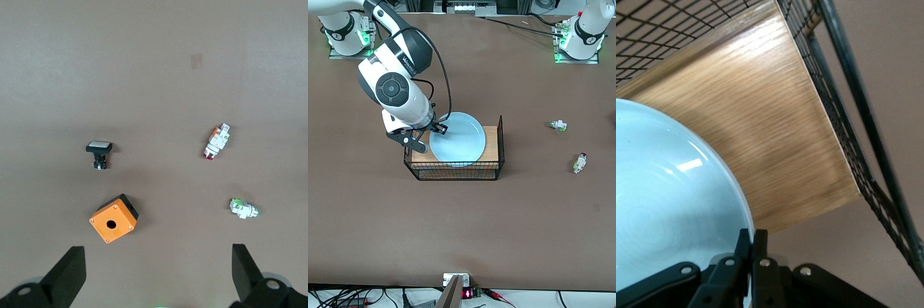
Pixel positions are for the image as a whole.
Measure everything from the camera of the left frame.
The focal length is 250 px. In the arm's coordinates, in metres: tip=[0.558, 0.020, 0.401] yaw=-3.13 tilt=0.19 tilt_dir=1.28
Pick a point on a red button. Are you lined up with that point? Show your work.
Red button: pixel (216, 141)
Where the gripper would land: (181, 136)
Gap right in the image: about 0.076 m
Gap up in the image: about -0.005 m
Image right, in the arm's axes = (cos(yaw), sin(yaw)) = (cos(-3.13), sin(-3.13)) = (-1.000, -0.012)
Image up, in the arm's axes = (-sin(yaw), cos(yaw)) = (0.012, -1.000)
Move = gap right * image right + gap up * image up = 0.076 * (-1.000, -0.012) + (-0.005) * (0.012, -1.000) = (-0.076, 0.004) m
Goal = tip + move = (0.558, 0.020) + (-0.076, 0.004) = (0.482, 0.024) m
Length of the move = sqrt((-0.076)^2 + 0.004^2) = 0.076 m
Lined up (within 0.02 m)? 0.076 >= 0.02, so no
